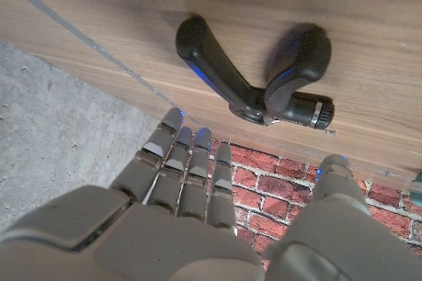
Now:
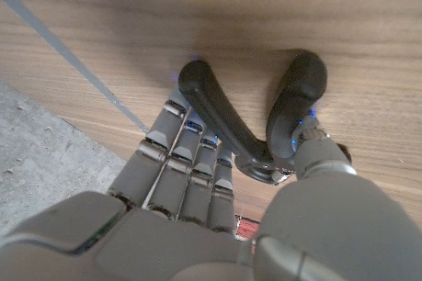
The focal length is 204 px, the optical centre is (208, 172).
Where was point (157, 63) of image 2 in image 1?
[136, 21]
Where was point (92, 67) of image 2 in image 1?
[67, 17]
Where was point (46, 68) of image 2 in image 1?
[13, 11]
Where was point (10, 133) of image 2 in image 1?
out of view
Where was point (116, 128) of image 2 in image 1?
[98, 68]
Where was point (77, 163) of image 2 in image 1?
[63, 103]
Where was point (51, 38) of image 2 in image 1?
out of view
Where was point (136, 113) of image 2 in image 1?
[118, 58]
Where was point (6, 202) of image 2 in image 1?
[7, 147]
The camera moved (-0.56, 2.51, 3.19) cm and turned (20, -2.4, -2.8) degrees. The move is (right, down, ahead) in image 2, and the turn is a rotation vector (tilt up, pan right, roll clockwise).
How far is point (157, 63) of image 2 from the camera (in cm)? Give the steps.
Match in image 1: (136, 21)
Lens distortion: small, but non-square pixels can throw off triangulation
Depth ≈ 14.6 cm
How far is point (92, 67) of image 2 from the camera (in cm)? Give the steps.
Match in image 1: (67, 17)
Lens distortion: small, but non-square pixels can throw off triangulation
Depth ≈ 18.0 cm
